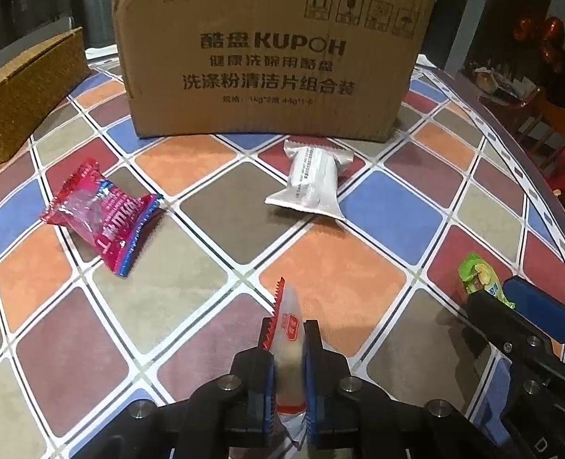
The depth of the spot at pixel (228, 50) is 17.9 centimetres.
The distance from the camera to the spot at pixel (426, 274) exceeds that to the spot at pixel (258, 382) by 9.3 centimetres.
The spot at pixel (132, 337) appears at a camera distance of 13.1 centimetres.
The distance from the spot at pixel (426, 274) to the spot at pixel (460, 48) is 268.8 centimetres.
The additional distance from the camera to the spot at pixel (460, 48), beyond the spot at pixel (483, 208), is 157.7 centimetres.
